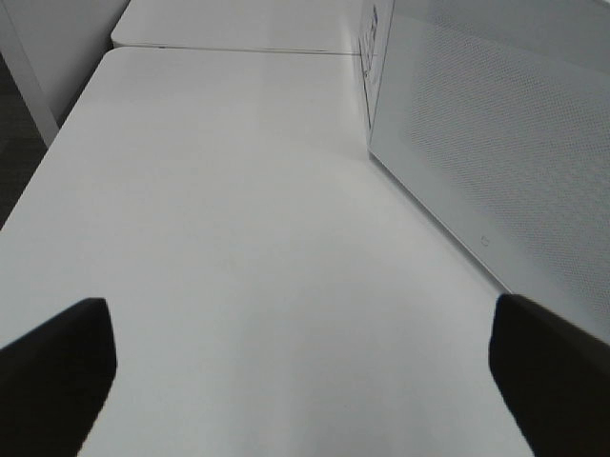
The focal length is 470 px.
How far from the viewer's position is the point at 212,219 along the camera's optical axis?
0.441 meters

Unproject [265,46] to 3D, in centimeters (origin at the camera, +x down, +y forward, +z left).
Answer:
(-23.1, 67.3, 5.4)

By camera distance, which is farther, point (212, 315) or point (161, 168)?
point (161, 168)

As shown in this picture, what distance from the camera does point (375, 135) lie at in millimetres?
490

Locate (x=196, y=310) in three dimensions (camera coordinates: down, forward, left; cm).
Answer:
(8.2, 37.4, 8.4)

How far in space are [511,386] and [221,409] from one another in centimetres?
25.3

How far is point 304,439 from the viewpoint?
0.310 m

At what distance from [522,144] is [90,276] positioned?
0.350 m

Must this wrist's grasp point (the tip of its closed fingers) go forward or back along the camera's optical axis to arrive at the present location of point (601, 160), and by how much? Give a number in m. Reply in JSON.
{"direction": "forward", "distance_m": 0.155}

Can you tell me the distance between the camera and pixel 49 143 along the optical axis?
0.600 metres

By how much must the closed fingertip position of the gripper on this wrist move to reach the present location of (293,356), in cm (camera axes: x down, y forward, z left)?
(7.8, 22.7, 0.7)

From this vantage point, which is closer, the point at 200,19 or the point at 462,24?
the point at 462,24

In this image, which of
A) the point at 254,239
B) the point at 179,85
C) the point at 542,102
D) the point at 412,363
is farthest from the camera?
the point at 179,85

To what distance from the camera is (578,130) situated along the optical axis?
0.283 metres

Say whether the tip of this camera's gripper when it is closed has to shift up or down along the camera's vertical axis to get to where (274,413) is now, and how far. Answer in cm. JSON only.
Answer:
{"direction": "down", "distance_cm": 10.8}

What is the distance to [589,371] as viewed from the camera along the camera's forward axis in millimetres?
85

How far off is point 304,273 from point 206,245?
0.092 meters

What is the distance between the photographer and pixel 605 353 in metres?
0.089

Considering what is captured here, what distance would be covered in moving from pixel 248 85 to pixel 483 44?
33.8 centimetres

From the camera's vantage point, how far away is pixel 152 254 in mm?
411

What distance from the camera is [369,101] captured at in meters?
0.534

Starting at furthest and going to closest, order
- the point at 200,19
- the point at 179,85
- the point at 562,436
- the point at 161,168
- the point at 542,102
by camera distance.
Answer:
the point at 200,19 > the point at 179,85 > the point at 161,168 > the point at 542,102 > the point at 562,436

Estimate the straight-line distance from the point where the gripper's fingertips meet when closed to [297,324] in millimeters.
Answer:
253

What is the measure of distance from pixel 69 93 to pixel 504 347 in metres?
0.624

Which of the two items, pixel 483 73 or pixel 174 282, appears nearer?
pixel 483 73

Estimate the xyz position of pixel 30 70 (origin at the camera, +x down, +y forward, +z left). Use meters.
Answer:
(-0.152, 0.527, 0.302)

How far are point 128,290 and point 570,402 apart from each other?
0.354 metres
